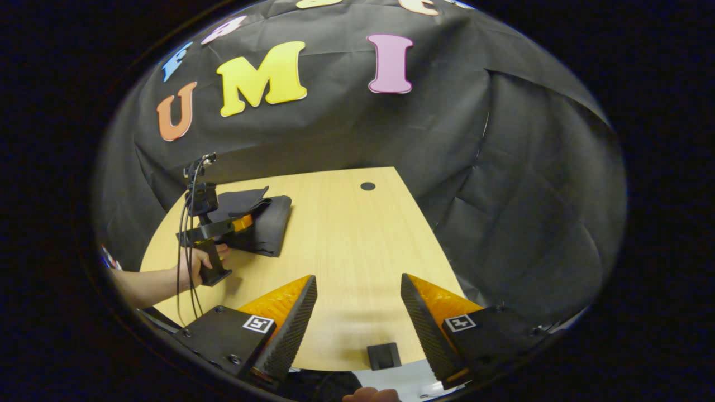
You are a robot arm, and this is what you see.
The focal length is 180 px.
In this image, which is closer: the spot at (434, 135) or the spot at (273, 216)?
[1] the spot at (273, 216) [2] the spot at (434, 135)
[1]
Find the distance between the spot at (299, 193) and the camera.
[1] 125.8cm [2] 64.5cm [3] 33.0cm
[2]
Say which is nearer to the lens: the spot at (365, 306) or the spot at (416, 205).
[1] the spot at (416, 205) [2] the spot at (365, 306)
[2]
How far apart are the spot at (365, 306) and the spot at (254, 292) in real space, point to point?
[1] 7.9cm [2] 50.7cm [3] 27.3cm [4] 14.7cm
[3]
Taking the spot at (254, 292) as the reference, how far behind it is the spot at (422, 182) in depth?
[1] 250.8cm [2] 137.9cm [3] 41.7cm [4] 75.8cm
[3]
